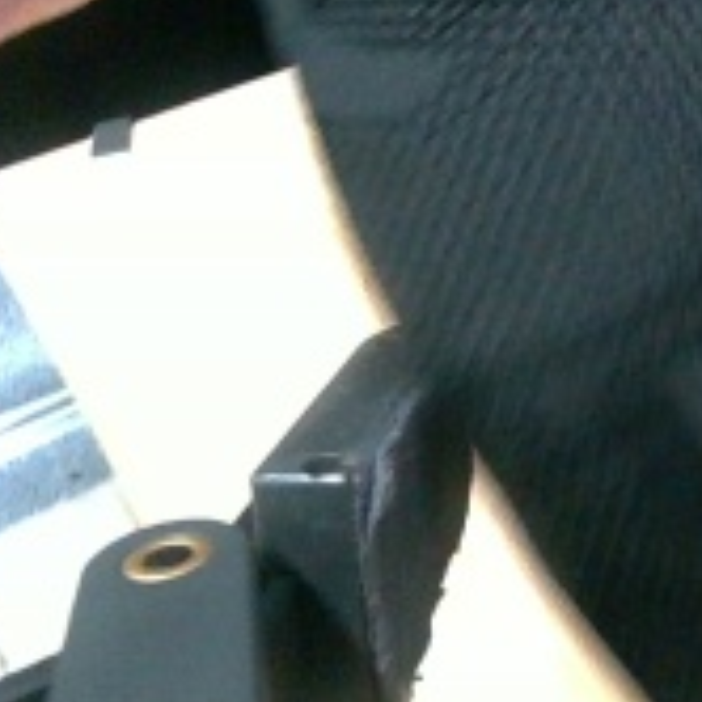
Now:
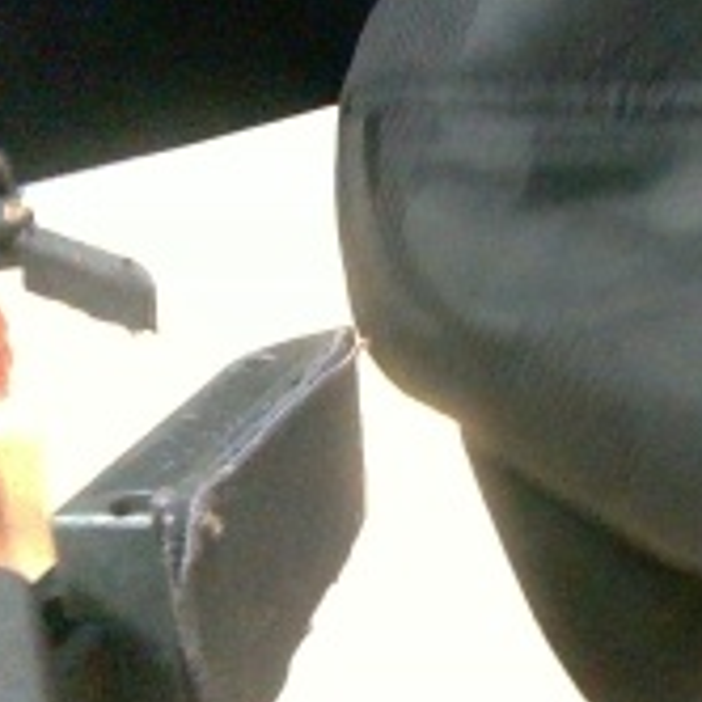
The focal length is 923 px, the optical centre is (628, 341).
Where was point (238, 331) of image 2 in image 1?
hidden
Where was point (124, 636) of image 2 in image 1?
on the gripper
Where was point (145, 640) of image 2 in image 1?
on the gripper
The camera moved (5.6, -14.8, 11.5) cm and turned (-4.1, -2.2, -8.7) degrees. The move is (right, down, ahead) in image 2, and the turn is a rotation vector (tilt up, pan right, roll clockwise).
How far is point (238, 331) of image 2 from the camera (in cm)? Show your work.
In image 1: hidden, so can't triangulate
Depth ~ 38.3 cm
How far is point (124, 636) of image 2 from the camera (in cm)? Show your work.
In image 1: it moves with the camera, so can't triangulate
Depth ~ 6.3 cm
